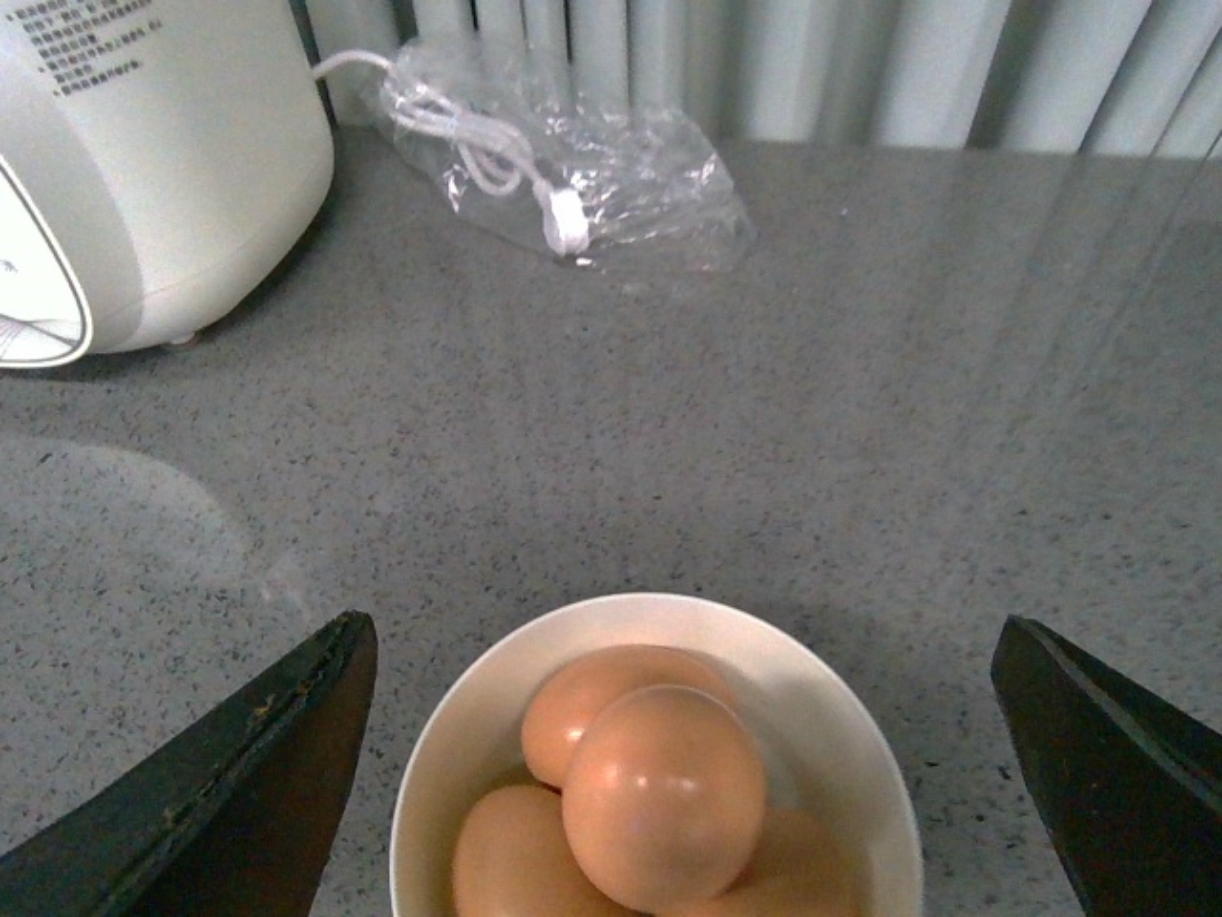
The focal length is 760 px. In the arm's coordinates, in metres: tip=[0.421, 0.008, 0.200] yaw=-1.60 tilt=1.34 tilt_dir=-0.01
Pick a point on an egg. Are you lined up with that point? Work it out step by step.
Egg: pixel (663, 784)
Spot straight below the gripper: (667, 827)
Offset right in the picture ≈ 0.000 m
Offset up in the picture ≈ 0.006 m
Picture right, in the arm's axes = (cos(yaw), sin(yaw)) = (cos(-1.60), sin(-1.60)) = (-0.029, -1.000)
Picture up, in the arm's axes = (-sin(yaw), cos(yaw)) = (1.000, -0.029)
Move = offset right × picture right + offset up × picture up = 0.000 × (-0.029, -1.000) + 0.006 × (1.000, -0.029) = (0.006, 0.000) m
Goal = tip + move = (0.421, 0.008) + (0.006, 0.000) = (0.427, 0.008) m
Length of the move = √(0.006² + 0.000²) = 0.006 m
Lined up (within 0.02 m)? 0.006 < 0.02, so yes
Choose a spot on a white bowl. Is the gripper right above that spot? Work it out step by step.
White bowl: pixel (829, 759)
Spot straight below the gripper: (667, 827)
Offset right in the picture ≈ 0.042 m
Offset up in the picture ≈ 0.030 m
Picture right, in the arm's axes = (cos(yaw), sin(yaw)) = (cos(-1.60), sin(-1.60)) = (-0.029, -1.000)
Picture up, in the arm's axes = (-sin(yaw), cos(yaw)) = (1.000, -0.029)
Move = offset right × picture right + offset up × picture up = 0.042 × (-0.029, -1.000) + 0.030 × (1.000, -0.029) = (0.029, -0.043) m
Goal = tip + move = (0.421, 0.008) + (0.029, -0.043) = (0.450, -0.035) m
Length of the move = √(0.029² + (-0.043)²) = 0.052 m
Lined up (within 0.02 m)? 0.052 ≥ 0.02, so no
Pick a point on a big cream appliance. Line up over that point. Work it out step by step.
Big cream appliance: pixel (167, 134)
Spot straight below the gripper: (667, 827)
Offset right in the picture ≈ -0.178 m
Offset up in the picture ≈ 0.232 m
Picture right, in the arm's axes = (cos(yaw), sin(yaw)) = (cos(-1.60), sin(-1.60)) = (-0.029, -1.000)
Picture up, in the arm's axes = (-sin(yaw), cos(yaw)) = (1.000, -0.029)
Move = offset right × picture right + offset up × picture up = -0.178 × (-0.029, -1.000) + 0.232 × (1.000, -0.029) = (0.237, 0.171) m
Goal = tip + move = (0.421, 0.008) + (0.237, 0.171) = (0.658, 0.179) m
Length of the move = √(0.237² + 0.171²) = 0.292 m
Lined up before the move (within 0.02 m)? 0.292 ≥ 0.02, so no
